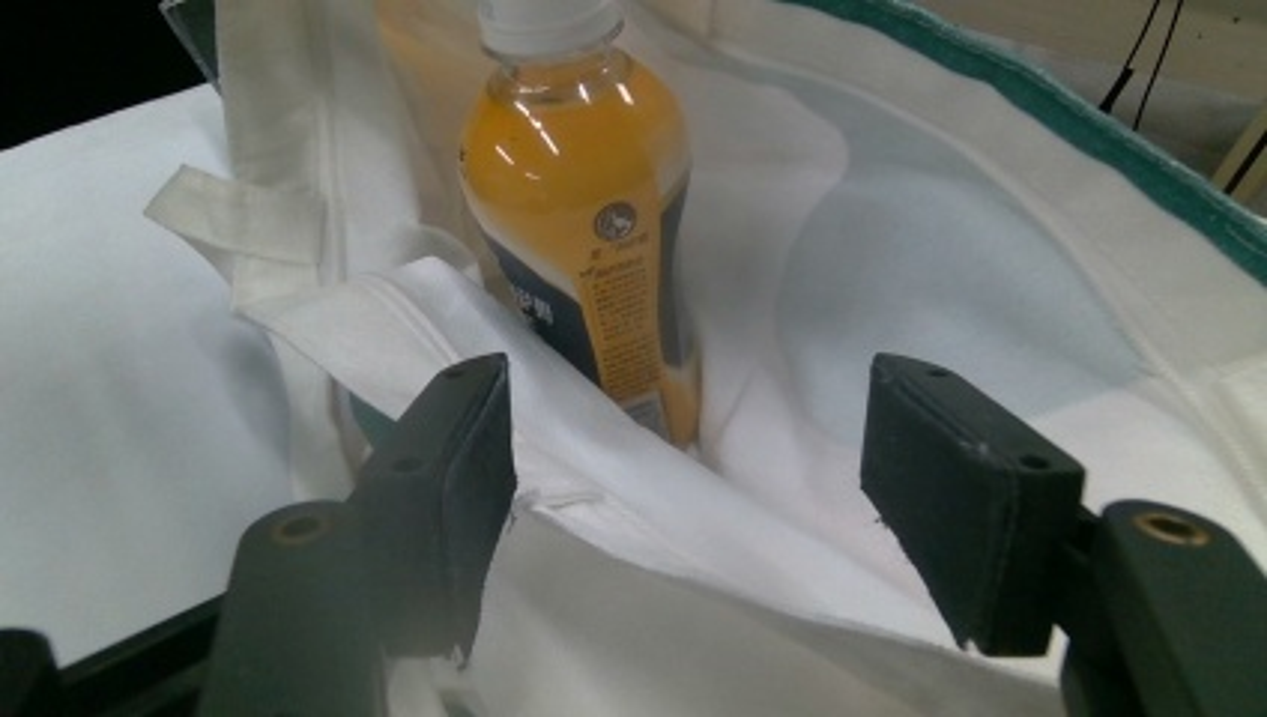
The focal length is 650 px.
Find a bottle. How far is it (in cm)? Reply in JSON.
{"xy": [575, 162], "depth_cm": 14.7}
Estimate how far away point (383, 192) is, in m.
0.225
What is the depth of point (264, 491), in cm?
25.1
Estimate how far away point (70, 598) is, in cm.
23.1
